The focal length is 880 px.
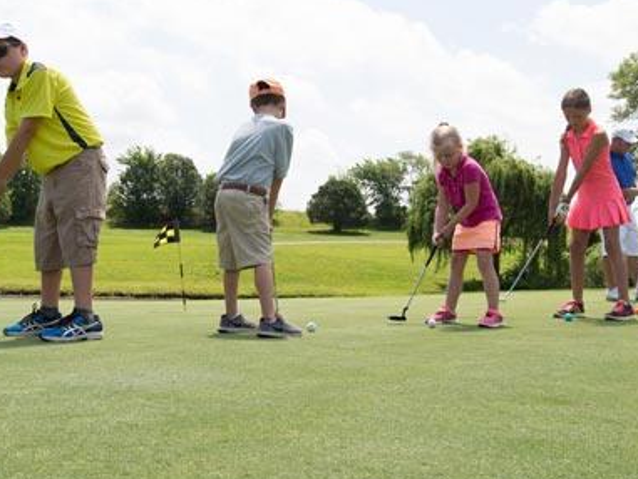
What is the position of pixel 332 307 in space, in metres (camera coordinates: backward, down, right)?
(-13.06, 1.00, 0.18)

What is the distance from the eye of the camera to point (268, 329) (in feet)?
23.2

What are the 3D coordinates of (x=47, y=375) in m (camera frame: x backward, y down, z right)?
(-4.24, 0.68, -1.34)

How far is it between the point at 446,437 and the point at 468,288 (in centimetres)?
3190

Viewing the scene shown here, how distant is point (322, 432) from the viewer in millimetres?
3120

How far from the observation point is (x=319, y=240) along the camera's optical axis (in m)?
78.4

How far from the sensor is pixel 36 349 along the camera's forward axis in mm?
5519

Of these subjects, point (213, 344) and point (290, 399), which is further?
point (213, 344)

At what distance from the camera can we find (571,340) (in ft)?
21.6

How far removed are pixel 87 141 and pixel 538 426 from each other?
4206 millimetres

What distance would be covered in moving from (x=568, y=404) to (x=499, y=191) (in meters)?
31.7

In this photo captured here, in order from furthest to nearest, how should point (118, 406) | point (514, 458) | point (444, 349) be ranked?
point (444, 349) > point (118, 406) > point (514, 458)

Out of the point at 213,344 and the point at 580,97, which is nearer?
the point at 213,344

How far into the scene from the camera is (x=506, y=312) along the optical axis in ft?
34.3

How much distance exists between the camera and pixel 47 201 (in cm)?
652

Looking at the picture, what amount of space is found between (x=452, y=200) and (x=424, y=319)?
1.47 metres

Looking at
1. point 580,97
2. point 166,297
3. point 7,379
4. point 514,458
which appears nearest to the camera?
point 514,458

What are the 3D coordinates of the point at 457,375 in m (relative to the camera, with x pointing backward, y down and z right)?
(-4.58, 0.69, 0.69)

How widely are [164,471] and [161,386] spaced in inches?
59.5

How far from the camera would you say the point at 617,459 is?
2.86 metres

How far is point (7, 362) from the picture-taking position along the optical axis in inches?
187

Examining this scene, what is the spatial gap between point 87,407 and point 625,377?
2.74 metres

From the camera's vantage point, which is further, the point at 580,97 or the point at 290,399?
the point at 580,97
